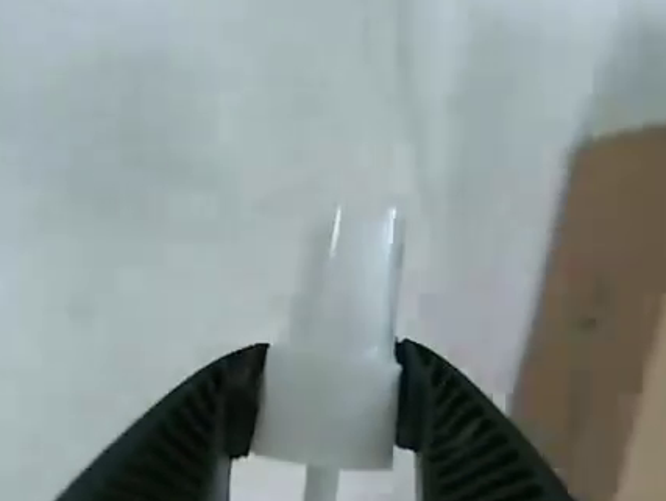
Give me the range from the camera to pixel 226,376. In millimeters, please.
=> 123 millimeters
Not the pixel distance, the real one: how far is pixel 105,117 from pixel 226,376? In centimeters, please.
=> 7.7 centimeters
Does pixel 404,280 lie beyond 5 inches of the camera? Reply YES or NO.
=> YES
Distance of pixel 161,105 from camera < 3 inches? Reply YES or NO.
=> NO
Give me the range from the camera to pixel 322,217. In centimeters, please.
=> 17.8 centimeters
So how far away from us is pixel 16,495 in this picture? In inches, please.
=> 6.6 inches
